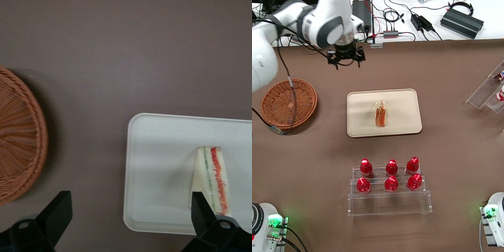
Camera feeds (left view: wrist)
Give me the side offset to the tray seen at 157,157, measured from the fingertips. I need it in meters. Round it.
It comes to 0.03 m right.

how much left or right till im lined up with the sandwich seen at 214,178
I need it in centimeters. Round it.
About 14 cm right, I think.

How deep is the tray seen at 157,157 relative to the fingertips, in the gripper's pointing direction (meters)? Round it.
Estimated 0.27 m.

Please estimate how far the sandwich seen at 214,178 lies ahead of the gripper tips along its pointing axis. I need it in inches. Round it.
8 in ahead.

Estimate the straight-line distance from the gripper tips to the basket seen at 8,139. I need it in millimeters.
387 mm from the fingertips.

